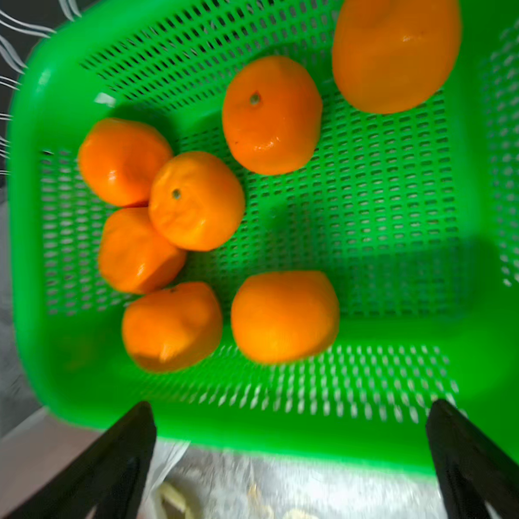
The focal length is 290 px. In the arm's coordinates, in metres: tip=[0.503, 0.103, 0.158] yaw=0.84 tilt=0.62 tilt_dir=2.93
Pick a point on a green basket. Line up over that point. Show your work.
Green basket: at (478, 213)
Where the gripper would land: (351, 343)
Offset right in the picture ≈ 0.082 m
Offset up in the picture ≈ 0.083 m
Picture right, in the arm's axes = (cos(yaw), sin(yaw)) = (cos(0.84), sin(0.84)) = (0.667, 0.745)
Picture up, in the arm's axes = (-sin(yaw), cos(yaw)) = (-0.745, 0.667)
Move = offset right · picture right + offset up · picture up = 0.082 · (0.667, 0.745) + 0.083 · (-0.745, 0.667) = (-0.007, 0.116) m
New position = tip + move = (0.503, 0.103) + (-0.007, 0.116) = (0.496, 0.219) m
Distance to move = √((-0.007)² + 0.116²) = 0.116 m
Lined up before moving (within 0.02 m)? 0.116 ≥ 0.02, so no
